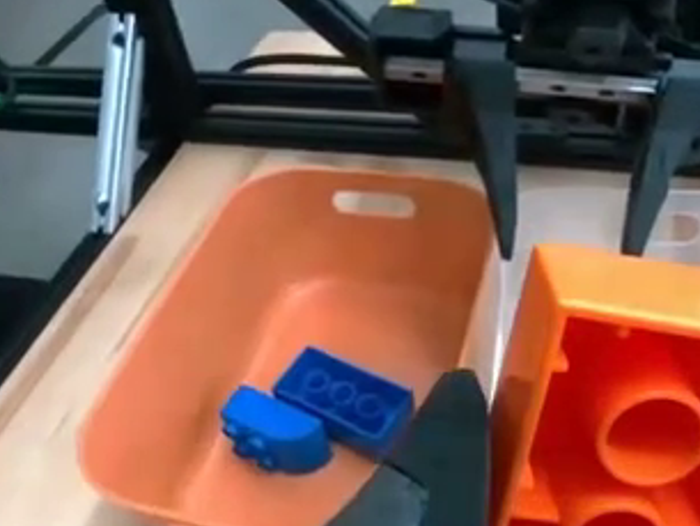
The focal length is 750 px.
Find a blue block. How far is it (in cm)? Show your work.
Location: (278, 439)
Opposite edges: (221, 409), (326, 461)
Span in the image = sqrt((326 - 221)**2 + (461 - 409)**2) = 117 px
Real span ~ 5.6 cm
Depth = focal length * real span / span in the image = 750 * 5.6 / 117 = 35.9 cm
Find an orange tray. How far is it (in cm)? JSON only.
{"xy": [336, 263], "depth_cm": 44.5}
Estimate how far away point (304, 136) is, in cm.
56.0
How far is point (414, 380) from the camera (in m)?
0.397
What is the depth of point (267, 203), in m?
0.417
